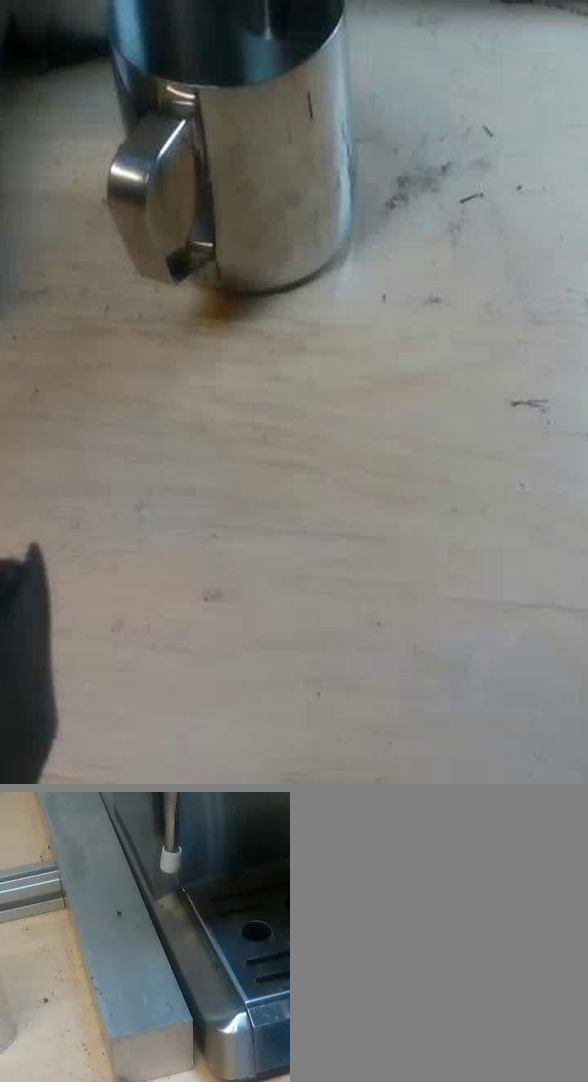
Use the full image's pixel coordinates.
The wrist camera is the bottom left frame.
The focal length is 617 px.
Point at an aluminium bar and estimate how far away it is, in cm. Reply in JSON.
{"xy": [116, 932], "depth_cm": 41.3}
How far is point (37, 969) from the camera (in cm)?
47.0
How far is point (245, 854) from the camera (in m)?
0.423
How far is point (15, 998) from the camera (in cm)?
45.1
